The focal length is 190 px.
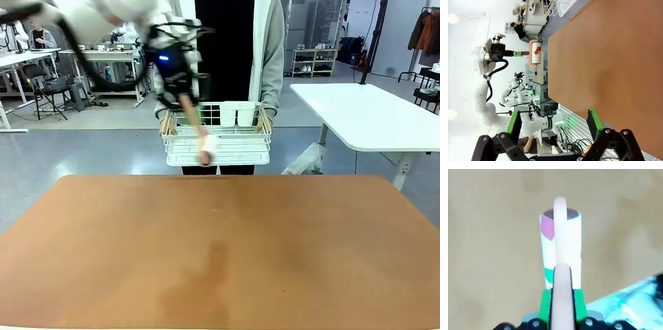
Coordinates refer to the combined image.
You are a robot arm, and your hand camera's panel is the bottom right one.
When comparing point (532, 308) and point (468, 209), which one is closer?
point (468, 209)

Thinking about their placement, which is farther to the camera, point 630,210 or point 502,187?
point 630,210

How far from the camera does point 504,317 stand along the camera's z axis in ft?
1.64

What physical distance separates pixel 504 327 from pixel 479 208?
1.091ft

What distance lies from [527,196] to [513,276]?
0.664 feet

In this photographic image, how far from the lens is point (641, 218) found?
1.749ft

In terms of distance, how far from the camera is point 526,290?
0.49m

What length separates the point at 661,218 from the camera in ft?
1.87

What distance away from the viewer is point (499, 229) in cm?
40.2

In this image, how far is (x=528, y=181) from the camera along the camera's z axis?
38.2 cm

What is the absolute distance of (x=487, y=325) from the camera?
0.49 meters

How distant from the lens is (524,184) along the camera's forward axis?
382 millimetres

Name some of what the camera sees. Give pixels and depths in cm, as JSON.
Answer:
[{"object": "roller", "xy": [561, 235], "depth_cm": 15.6}]

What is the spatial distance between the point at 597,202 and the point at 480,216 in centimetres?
29.0

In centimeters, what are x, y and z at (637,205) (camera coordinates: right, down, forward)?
(24.5, -13.3, 50.9)

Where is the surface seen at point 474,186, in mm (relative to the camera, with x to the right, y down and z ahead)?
(-170, -131, 346)

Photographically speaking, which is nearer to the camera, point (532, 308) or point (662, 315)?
point (532, 308)

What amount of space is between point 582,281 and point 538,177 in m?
0.32
